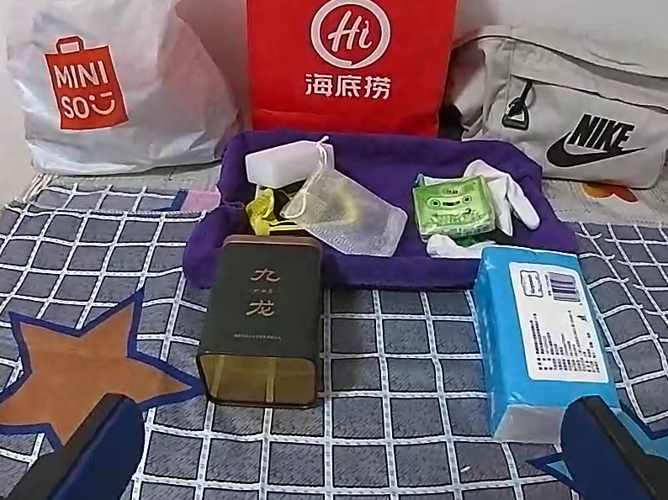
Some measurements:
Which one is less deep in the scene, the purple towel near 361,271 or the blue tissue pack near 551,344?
the blue tissue pack

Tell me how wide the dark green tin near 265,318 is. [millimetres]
80 millimetres

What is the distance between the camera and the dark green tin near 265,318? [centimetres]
34.0 centimetres

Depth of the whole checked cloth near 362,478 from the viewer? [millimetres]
322 millimetres

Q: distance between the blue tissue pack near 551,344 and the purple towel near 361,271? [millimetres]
169 millimetres

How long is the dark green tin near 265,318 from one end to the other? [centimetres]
13.2 centimetres

